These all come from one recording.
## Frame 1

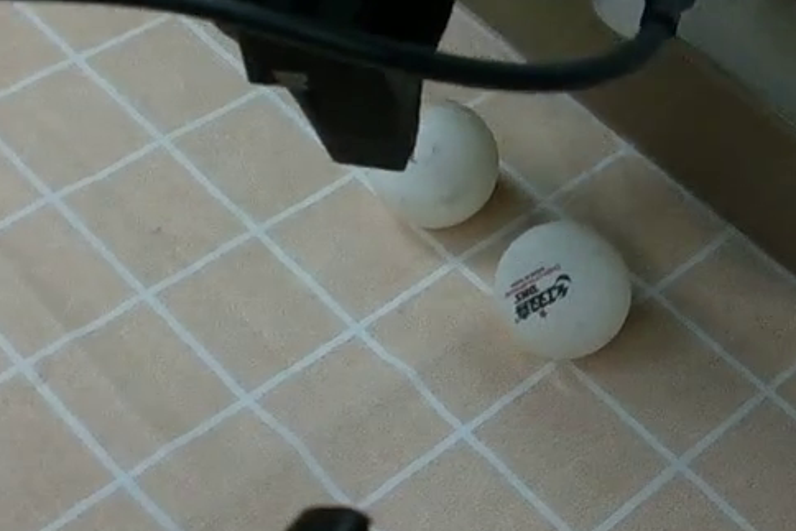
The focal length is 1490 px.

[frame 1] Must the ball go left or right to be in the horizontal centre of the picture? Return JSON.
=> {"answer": "left"}
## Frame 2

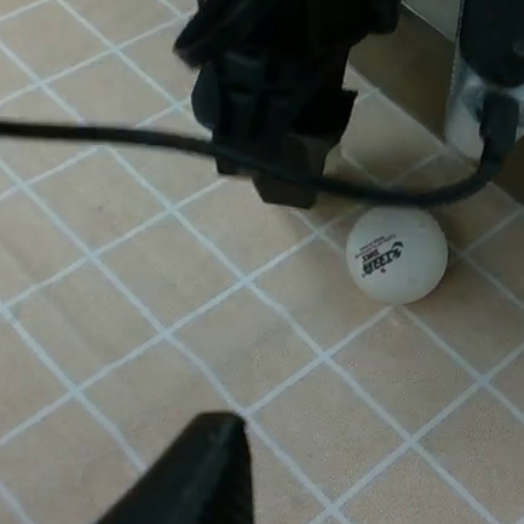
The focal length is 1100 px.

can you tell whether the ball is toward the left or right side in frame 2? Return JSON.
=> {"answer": "right"}
